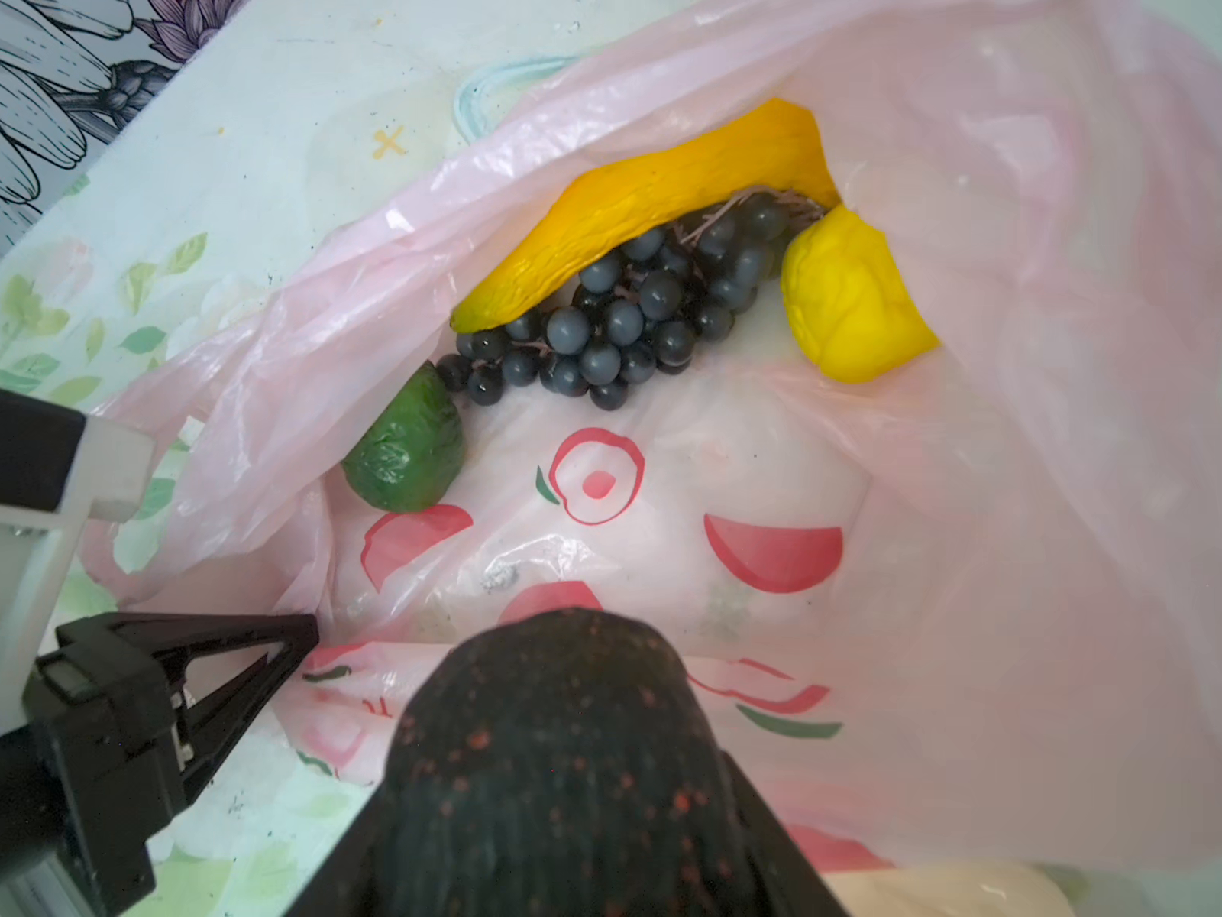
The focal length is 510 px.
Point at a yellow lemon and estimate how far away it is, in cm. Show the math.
Position in the image: (862, 332)
Endpoints: (809, 228), (883, 372)
Size in the image = √((883 - 809)² + (372 - 228)²) = 162 px
True size ≈ 6.2 cm
Distance from the camera = focal length × true size / size in the image = 510 × 6.2 / 162 = 19.5 cm
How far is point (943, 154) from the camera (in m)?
0.118
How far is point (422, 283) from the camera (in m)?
0.165
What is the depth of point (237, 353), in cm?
18.6
